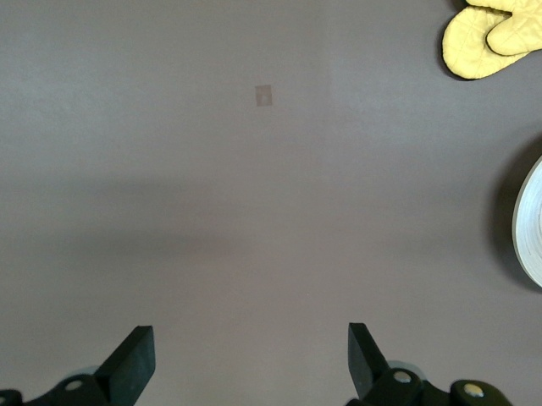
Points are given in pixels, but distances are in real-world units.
measured distance the point at (375, 392) to the point at (182, 356) ... 554 millimeters
nearest to cam (the point at (104, 336)|the point at (113, 22)) ... the point at (113, 22)
range to the point at (182, 356) ... 574 millimeters
closer to camera (the point at (375, 392) vs the point at (91, 274)) ... the point at (375, 392)
